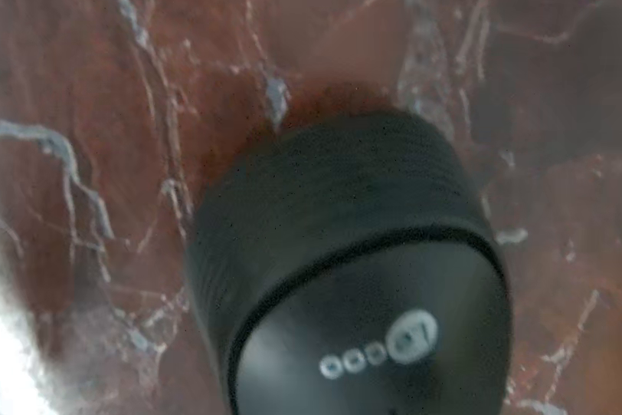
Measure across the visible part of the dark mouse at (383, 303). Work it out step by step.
Actual size ≈ 5.2 cm
Edge pixels: (216, 365), (501, 260)
Size in the image = √((501 - 216)² + (365 - 260)²) = 304 px
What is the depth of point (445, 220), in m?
0.083
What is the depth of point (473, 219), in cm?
8.7
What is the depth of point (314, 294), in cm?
8.0
